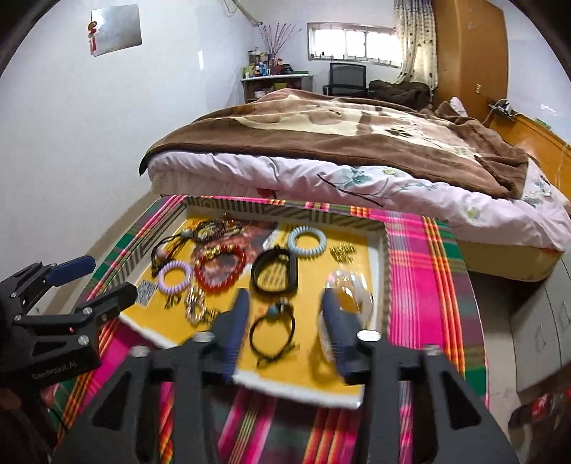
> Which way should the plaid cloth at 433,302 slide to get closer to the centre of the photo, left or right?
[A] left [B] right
A
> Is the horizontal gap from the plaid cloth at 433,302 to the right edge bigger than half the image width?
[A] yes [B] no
B
